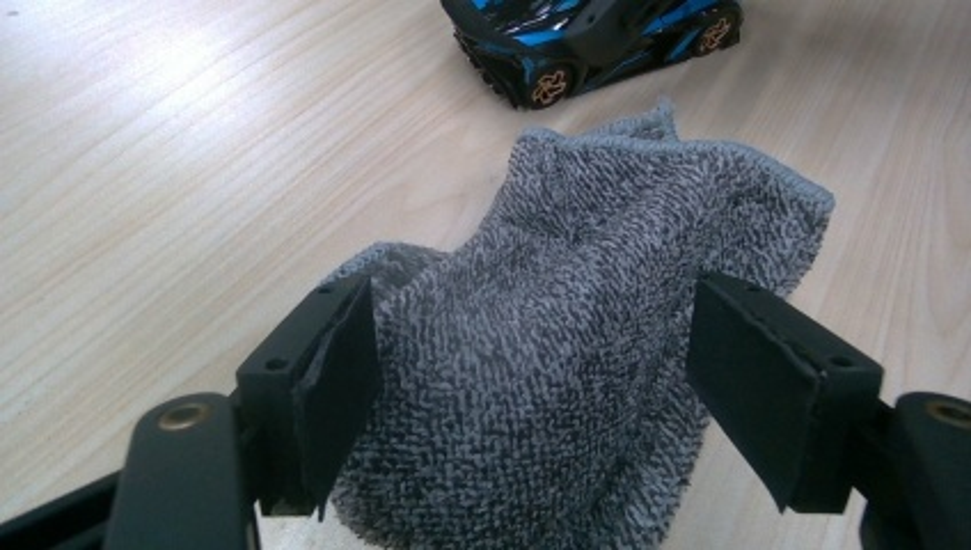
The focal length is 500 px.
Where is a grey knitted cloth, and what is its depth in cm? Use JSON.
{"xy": [527, 450], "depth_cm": 8.9}
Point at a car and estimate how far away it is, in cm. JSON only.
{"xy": [550, 49], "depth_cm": 19.4}
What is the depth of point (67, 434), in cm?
14.2
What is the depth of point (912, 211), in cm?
20.0
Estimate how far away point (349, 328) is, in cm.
8.4
